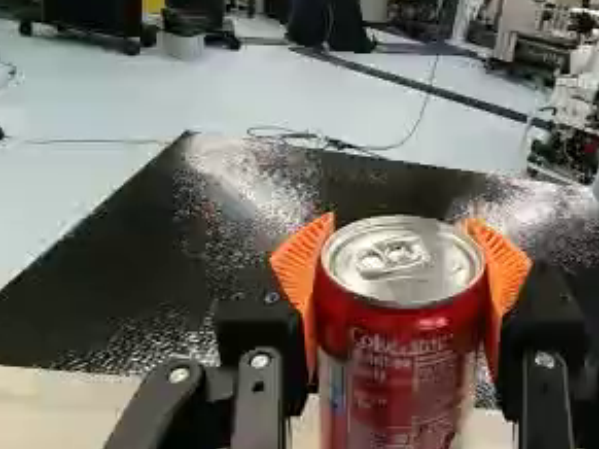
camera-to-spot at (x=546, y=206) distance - 0.47 meters
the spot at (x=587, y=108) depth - 2.48 meters
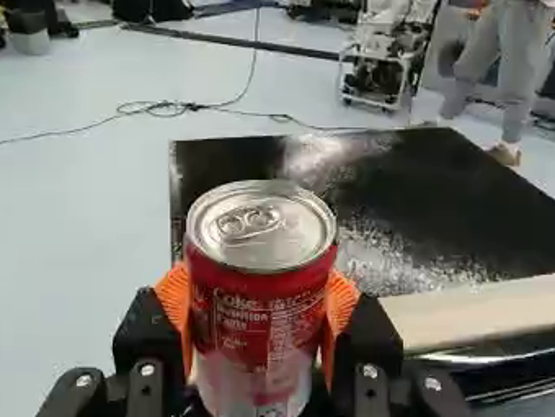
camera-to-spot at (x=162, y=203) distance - 1.79 meters
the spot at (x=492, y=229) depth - 0.45 meters
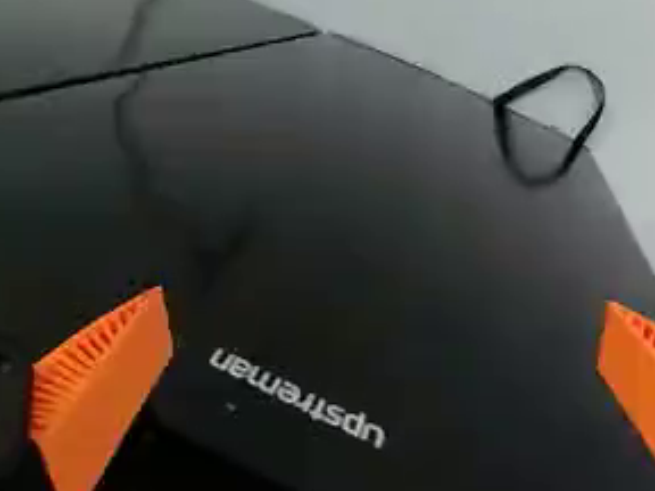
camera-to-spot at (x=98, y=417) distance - 0.15 meters
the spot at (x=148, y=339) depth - 0.18 meters
